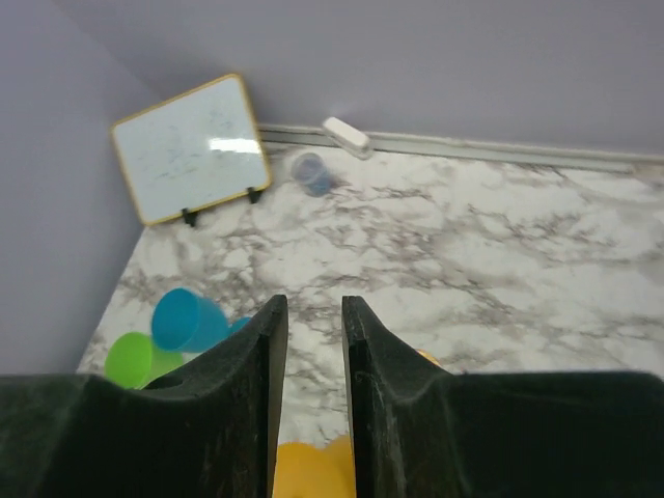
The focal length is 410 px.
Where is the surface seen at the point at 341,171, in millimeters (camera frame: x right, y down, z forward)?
(14, -142, 734)

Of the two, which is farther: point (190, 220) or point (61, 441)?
point (190, 220)

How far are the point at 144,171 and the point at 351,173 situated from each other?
414mm

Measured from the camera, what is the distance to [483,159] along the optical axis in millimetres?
644

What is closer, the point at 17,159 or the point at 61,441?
the point at 61,441

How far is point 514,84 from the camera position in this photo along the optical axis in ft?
1.75

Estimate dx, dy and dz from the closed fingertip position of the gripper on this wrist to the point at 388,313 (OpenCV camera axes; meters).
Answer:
(0.088, 0.075, 0.457)

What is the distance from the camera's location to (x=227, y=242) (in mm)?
771

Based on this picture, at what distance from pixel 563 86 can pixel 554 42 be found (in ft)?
0.24

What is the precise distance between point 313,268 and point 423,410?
0.64 m

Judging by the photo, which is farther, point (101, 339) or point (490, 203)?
point (101, 339)

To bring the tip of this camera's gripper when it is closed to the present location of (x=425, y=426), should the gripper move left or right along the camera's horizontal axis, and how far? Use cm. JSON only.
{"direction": "right", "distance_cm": 1.6}

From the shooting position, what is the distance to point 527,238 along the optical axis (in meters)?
0.57

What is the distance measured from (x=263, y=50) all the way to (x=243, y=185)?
9.25 inches

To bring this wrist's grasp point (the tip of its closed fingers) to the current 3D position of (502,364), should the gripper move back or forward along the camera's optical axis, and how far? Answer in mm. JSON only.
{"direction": "forward", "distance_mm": 377}

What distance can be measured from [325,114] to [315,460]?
61.9 cm

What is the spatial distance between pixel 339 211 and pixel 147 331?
424mm

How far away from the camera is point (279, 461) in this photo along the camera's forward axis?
0.28 meters

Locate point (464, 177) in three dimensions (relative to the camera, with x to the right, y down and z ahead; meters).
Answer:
(0.205, -0.115, 0.643)

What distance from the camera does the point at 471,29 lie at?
47.8 centimetres

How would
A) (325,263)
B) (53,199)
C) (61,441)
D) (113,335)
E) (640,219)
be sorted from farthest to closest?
(113,335)
(53,199)
(325,263)
(640,219)
(61,441)

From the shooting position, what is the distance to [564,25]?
0.43 meters

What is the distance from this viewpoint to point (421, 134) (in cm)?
70.4

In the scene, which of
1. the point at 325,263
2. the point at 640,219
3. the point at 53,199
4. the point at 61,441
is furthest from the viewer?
the point at 53,199

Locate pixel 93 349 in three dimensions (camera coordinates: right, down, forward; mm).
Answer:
(-472, 193, 796)

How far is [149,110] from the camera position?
2.556 ft

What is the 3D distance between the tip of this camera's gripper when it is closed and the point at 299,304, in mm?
524
